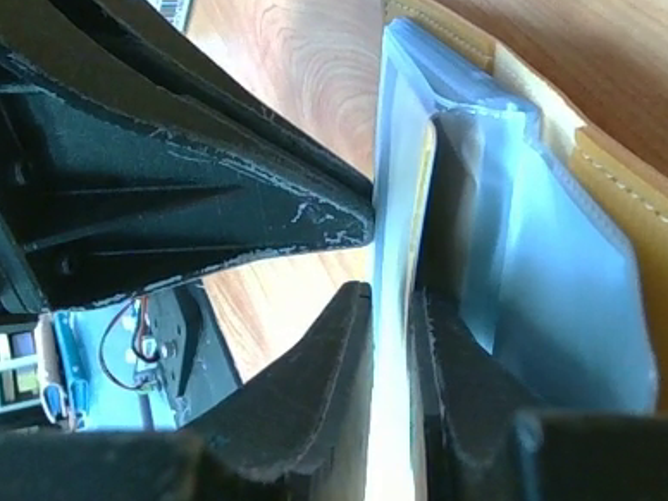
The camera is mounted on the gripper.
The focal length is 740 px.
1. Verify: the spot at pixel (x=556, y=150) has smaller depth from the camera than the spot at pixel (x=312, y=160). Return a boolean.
True
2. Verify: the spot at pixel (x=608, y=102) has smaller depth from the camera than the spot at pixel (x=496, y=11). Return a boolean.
True
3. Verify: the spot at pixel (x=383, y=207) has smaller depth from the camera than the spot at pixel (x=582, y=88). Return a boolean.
False
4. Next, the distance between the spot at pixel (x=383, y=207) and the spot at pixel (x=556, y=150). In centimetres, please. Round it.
6 cm.
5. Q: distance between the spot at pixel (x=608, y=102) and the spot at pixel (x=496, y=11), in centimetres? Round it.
4 cm.
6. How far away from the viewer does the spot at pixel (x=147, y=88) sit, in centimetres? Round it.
15 cm.
